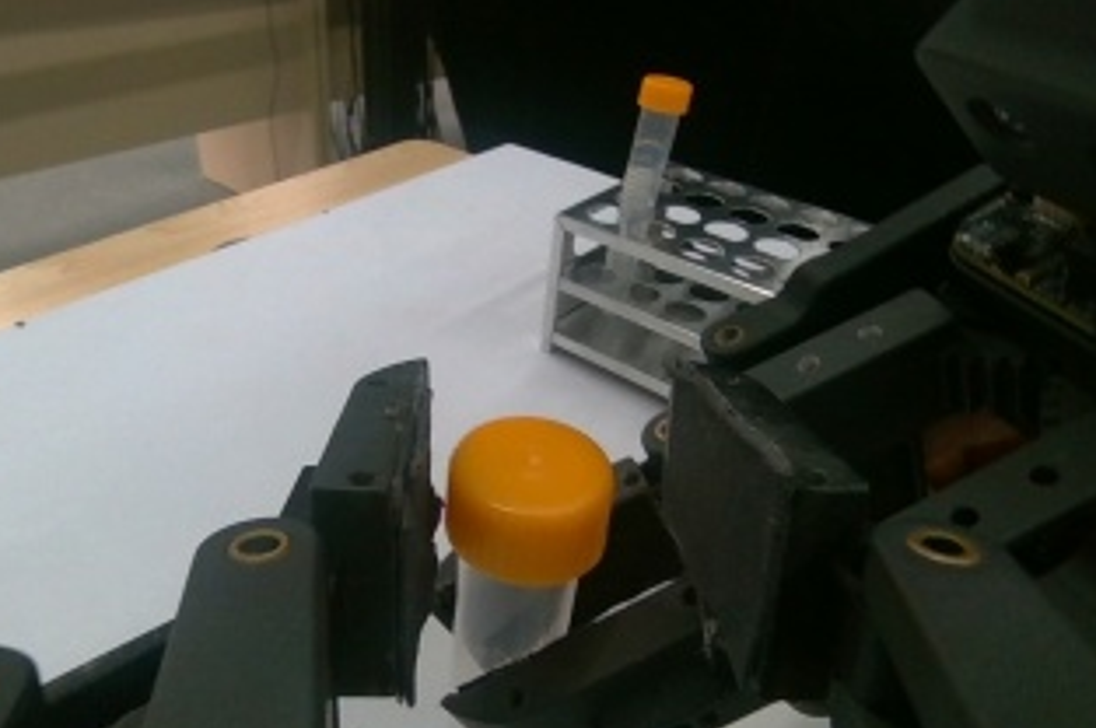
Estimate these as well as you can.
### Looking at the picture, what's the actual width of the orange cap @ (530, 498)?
approximately 2.1 cm

